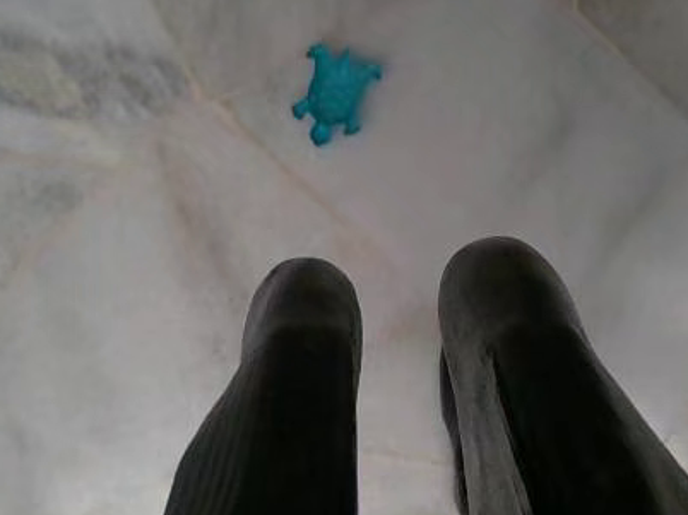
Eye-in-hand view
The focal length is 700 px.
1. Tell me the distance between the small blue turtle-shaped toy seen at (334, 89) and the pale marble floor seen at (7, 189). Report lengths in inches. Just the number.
13.9
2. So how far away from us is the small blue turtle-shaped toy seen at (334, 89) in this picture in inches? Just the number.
25.7
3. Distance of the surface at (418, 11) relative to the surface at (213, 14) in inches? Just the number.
7.9
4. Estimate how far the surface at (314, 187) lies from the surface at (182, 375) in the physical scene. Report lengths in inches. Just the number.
9.0
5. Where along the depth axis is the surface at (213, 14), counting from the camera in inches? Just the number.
27.1
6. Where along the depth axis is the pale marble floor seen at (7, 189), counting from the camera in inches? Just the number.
28.2
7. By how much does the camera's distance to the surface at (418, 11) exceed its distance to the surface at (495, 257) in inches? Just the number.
22.4
